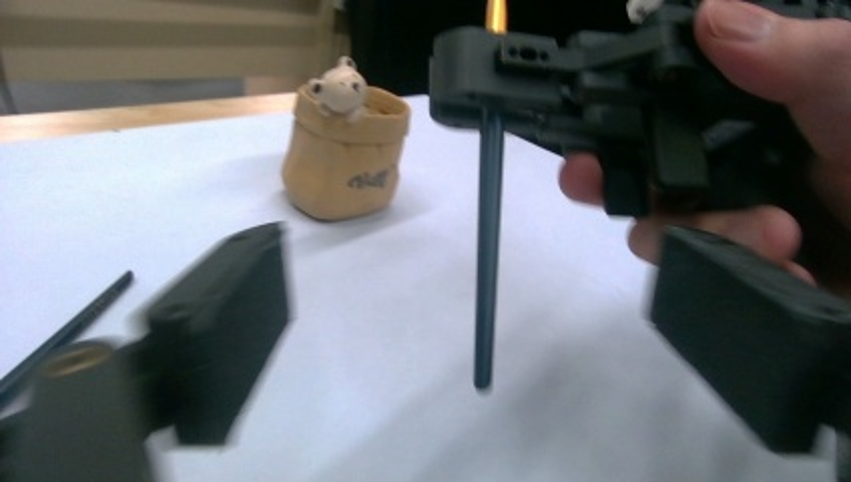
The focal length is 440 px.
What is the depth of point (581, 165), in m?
0.156
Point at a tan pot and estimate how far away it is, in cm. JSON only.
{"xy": [342, 161], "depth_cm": 28.1}
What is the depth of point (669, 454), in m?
0.206
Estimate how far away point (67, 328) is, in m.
0.185
